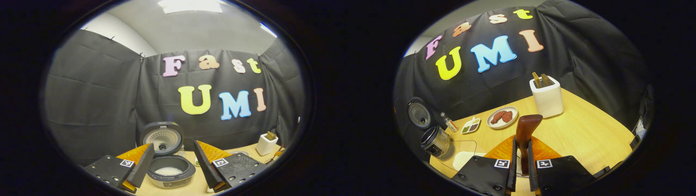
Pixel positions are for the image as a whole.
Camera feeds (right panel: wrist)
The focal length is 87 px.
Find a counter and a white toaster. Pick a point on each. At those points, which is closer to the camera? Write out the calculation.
Counter: at (587, 130), depth ≈ 24.2 cm
White toaster: at (547, 98), depth ≈ 33.5 cm
Depths: 24.2 < 33.5
Closer: counter
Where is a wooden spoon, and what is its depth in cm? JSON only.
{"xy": [526, 130], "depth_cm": 10.3}
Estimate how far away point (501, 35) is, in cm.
58.7
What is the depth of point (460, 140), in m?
0.402
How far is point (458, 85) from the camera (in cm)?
63.7
